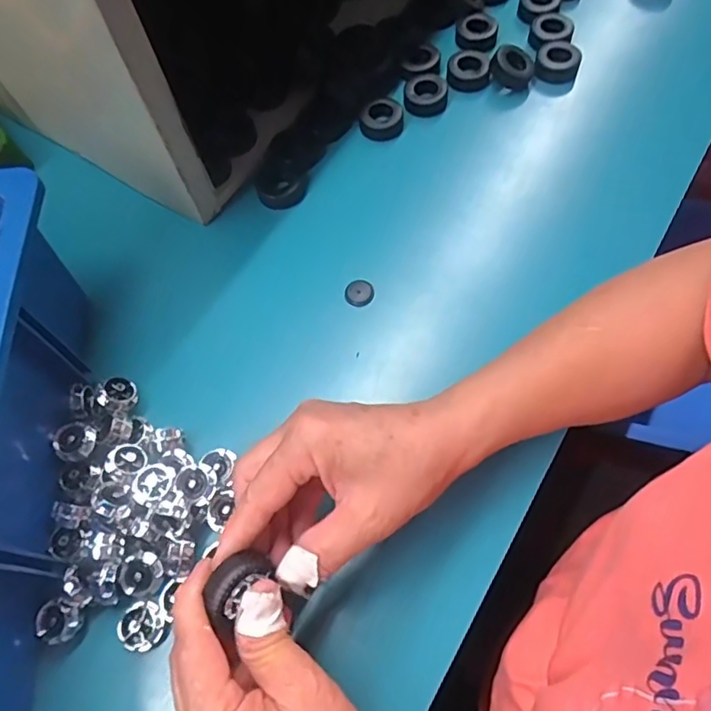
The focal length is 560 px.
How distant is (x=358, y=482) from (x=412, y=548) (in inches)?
3.99

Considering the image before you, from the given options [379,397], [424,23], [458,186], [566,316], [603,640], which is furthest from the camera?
[424,23]

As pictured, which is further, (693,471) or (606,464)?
(606,464)

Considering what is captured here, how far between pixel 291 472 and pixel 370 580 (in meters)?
0.11

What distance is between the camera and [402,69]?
1.751ft

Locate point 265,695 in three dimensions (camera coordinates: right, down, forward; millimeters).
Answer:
(-41, 152, 253)

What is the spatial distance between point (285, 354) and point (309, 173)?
0.17 metres

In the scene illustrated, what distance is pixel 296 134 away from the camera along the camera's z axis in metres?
0.50

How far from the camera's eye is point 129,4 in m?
0.44

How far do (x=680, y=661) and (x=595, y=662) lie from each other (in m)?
0.06

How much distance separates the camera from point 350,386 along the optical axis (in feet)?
1.28

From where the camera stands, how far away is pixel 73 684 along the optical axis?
324 mm

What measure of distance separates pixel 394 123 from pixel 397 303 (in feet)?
0.58

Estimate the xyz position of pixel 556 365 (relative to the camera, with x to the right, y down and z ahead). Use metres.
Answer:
(0.108, 0.005, 0.303)

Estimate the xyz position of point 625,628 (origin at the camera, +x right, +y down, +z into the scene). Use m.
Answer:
(0.120, 0.121, 0.251)

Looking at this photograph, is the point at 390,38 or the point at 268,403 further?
the point at 390,38

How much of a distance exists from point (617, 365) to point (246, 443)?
9.44 inches

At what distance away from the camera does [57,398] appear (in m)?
0.38

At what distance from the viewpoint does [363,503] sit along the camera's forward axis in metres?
0.27

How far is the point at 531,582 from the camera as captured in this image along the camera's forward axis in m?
0.49

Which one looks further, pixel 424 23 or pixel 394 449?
pixel 424 23

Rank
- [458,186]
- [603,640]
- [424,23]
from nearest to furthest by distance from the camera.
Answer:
1. [603,640]
2. [458,186]
3. [424,23]

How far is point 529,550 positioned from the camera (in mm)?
493
